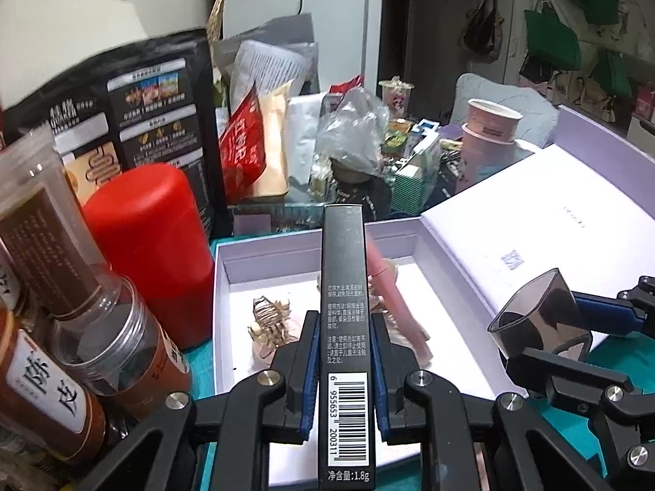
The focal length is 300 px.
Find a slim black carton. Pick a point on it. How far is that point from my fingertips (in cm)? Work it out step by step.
Where the fingertips would meet: pixel (340, 320), depth ≈ 13.1 cm
Slim black carton: pixel (347, 440), depth ≈ 8.1 cm
Ahead = object depth - fingertip depth = 8.1 - 13.1 = -5.0 cm
Right of the fingertips ≈ 0.2 cm
Down from the fingertips ≈ 2.9 cm
Distance = √(ahead² + right² + down²) = √((-5.0)² + 0.2² + 2.9²) = 5.8 cm
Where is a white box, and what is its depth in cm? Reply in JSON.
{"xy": [575, 192], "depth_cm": 25.3}
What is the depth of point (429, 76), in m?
2.809
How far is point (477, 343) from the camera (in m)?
0.244
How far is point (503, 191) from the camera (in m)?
0.297
